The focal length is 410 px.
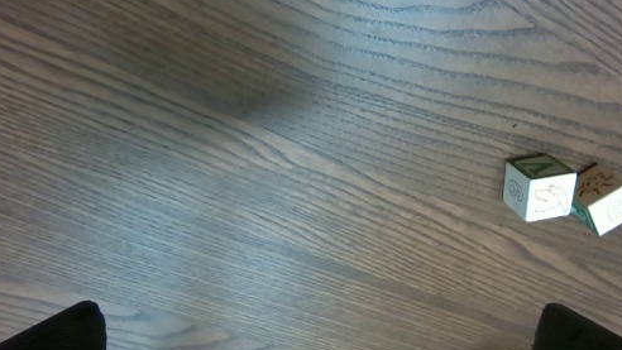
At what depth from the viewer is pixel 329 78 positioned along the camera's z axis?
23.4cm

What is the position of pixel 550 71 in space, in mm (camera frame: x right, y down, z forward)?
(145, -63, 247)

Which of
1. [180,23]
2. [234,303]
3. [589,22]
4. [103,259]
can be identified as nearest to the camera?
[180,23]

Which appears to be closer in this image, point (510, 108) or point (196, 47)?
point (196, 47)

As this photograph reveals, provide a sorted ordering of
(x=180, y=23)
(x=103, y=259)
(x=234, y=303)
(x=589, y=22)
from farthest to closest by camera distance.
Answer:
(x=234, y=303), (x=103, y=259), (x=589, y=22), (x=180, y=23)

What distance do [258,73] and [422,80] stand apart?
95 millimetres

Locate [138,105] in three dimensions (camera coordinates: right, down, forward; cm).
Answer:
(-9.6, -3.9, 22.9)

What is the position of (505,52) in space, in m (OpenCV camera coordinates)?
(0.113, -0.072, 0.239)

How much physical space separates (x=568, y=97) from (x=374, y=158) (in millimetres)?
128

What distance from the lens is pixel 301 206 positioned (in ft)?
0.881

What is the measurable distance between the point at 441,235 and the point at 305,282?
103 millimetres

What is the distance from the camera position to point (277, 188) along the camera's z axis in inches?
10.27

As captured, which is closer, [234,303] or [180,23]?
[180,23]

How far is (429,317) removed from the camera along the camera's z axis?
32.6cm

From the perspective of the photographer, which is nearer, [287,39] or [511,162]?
[287,39]

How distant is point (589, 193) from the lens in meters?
0.263

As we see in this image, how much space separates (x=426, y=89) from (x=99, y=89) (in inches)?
7.26

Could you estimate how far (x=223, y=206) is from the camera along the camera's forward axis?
0.860ft

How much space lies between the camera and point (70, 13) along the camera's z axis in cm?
20.5

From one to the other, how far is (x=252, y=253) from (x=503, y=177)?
178 millimetres

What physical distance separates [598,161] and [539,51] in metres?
0.097

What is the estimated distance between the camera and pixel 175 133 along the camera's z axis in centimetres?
23.8

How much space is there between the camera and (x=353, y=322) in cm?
32.0
